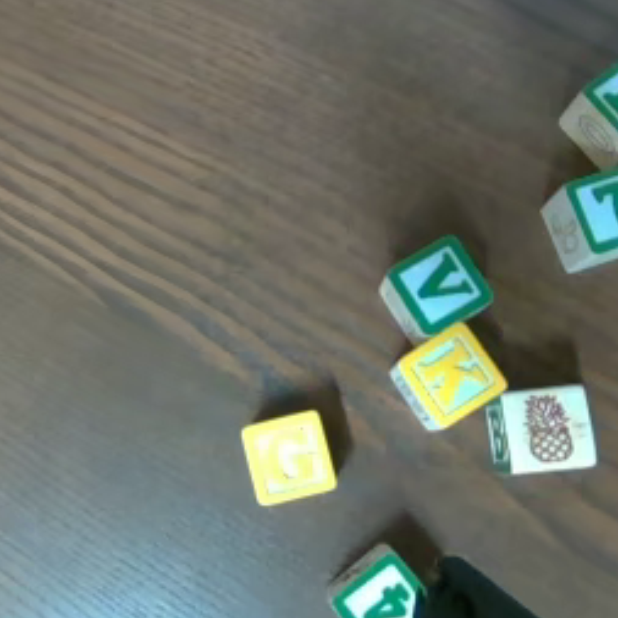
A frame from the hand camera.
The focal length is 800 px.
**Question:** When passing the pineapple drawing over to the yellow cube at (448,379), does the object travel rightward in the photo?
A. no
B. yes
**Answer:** A.

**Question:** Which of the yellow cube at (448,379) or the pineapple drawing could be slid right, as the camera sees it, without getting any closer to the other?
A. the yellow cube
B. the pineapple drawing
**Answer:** B.

